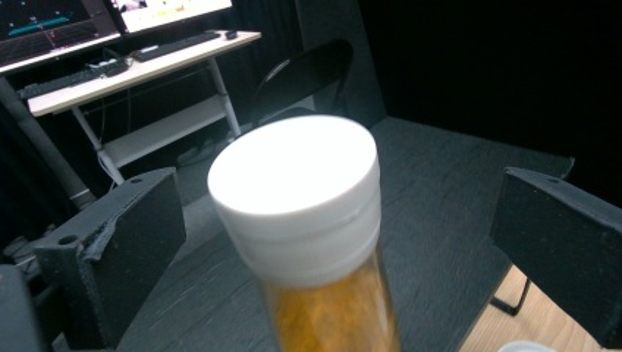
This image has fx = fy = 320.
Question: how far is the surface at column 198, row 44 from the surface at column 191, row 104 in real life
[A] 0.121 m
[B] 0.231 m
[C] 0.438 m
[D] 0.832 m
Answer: [C]

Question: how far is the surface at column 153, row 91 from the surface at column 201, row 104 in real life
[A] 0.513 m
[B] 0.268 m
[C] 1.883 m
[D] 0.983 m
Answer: [B]

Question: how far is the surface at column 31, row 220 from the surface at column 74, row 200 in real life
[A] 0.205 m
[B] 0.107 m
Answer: [A]

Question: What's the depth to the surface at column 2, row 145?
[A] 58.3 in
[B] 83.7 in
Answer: [A]

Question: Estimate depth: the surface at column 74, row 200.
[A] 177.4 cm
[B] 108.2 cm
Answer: [A]

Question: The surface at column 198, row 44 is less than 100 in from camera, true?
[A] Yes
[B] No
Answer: [A]

